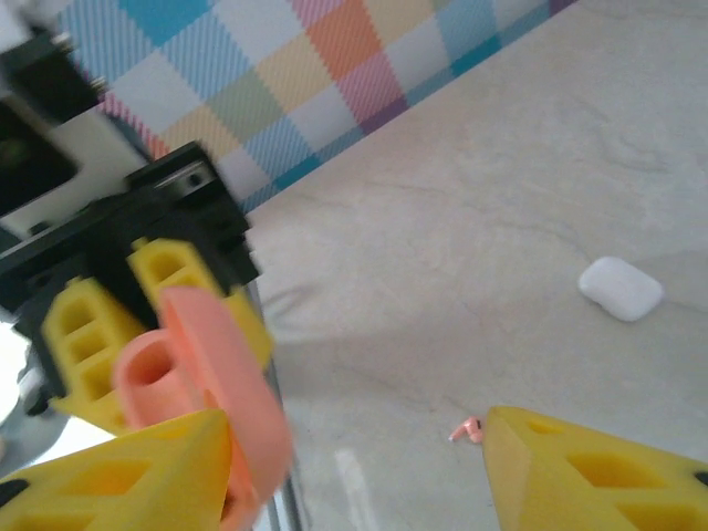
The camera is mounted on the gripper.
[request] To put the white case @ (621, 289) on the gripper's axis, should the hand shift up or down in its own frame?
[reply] down
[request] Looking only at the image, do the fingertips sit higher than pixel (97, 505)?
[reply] yes
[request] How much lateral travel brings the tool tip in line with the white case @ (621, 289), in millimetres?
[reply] right by 230 millimetres
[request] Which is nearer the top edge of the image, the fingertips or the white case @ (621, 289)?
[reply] the white case @ (621, 289)
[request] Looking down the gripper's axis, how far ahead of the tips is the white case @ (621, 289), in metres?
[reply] 0.255 metres
